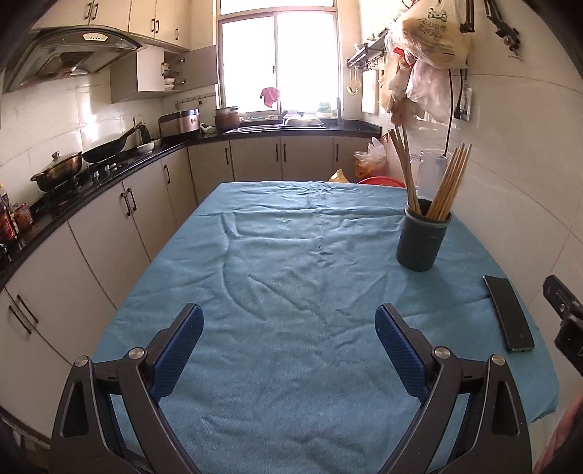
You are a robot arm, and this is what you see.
Let me know the depth of the surface at (327, 264). A rough figure will do. 36 cm.
the surface at (312, 92) further than 400 cm from cam
(Y/N) N.
Checking: how far is the surface at (196, 404) from my camera right now? A rough figure will do. Depth: 17 cm.
Pick the farther one: the surface at (431, 194) or the surface at (149, 180). It's the surface at (149, 180).
Estimate how far from the lens the surface at (183, 407) is. A rough figure will do. That's 16 cm.
Camera-to-surface at (411, 115) range? A rough figure will do. I'd estimate 86 cm.
distance from the surface at (327, 264) to the surface at (183, 407)? A rough figure will do. Straight line: 29 cm.
Could you work out the distance between the surface at (411, 115) and the surface at (196, 404)? A rough figure will do. I'd say 127 cm.
